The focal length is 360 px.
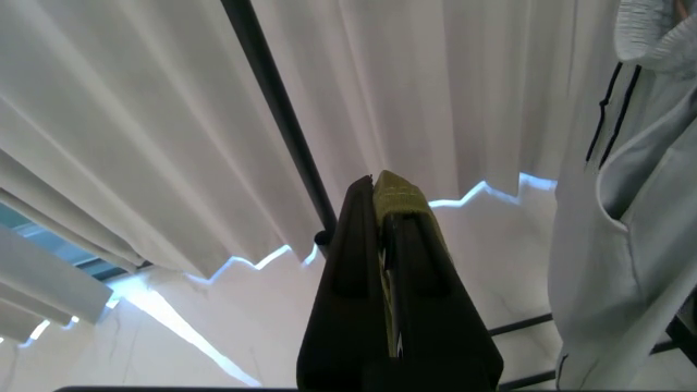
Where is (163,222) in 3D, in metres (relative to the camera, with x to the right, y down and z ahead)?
(-0.628, 0.086, 1.210)

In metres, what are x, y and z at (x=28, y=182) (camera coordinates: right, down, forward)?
(-0.961, -0.047, 1.054)

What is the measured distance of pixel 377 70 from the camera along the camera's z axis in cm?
97.1

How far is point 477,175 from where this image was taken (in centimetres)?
131.3

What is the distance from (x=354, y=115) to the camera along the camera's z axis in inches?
42.45

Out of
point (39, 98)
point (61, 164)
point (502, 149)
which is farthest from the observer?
point (502, 149)

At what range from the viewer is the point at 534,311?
1.049 metres

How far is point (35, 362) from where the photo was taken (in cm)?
137.5

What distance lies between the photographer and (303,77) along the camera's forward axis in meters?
0.967

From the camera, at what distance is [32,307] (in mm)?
1335

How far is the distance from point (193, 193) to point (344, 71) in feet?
2.065

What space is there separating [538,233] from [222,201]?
1089 millimetres

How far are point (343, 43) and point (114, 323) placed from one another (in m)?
1.380

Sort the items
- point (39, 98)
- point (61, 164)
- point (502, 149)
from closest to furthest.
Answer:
point (39, 98) < point (61, 164) < point (502, 149)

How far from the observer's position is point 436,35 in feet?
3.015

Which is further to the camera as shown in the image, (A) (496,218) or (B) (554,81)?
(A) (496,218)

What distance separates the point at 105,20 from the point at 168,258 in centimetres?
88.0

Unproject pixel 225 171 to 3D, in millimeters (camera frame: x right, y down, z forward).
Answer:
(-387, -84, 1136)

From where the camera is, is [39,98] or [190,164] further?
[190,164]

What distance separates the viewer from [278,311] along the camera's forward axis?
1.269 metres

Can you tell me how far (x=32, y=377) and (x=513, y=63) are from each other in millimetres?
2015

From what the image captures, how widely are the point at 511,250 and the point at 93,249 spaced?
1507 mm

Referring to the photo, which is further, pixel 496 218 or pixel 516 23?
pixel 496 218
